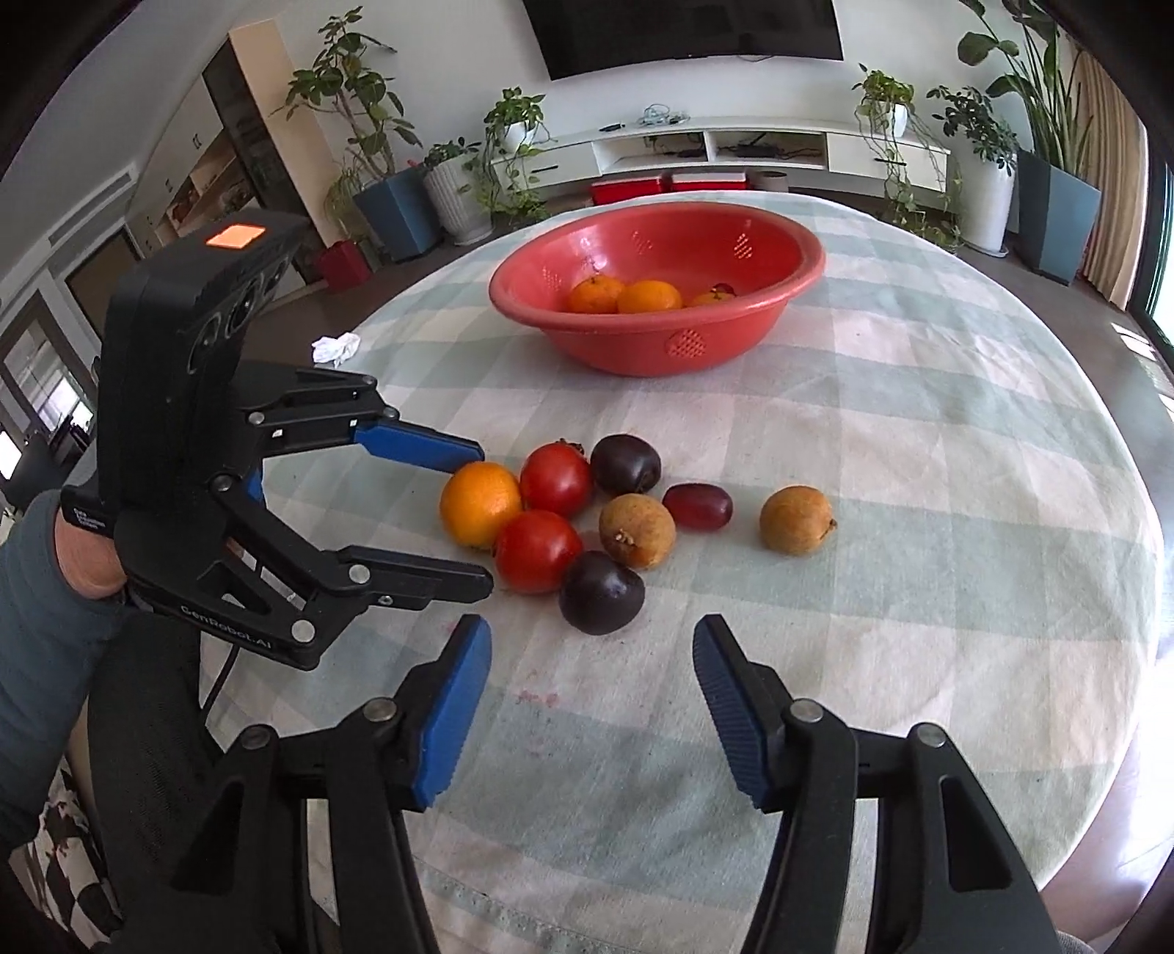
[request] Tell me which of the crumpled white tissue and the dark plum is more distant from the lens. Reply in plain English.
[reply] Farther: the crumpled white tissue
[request] How broad is the dark plum? Reply in plain English.
[reply] Just about 0.027 meters.
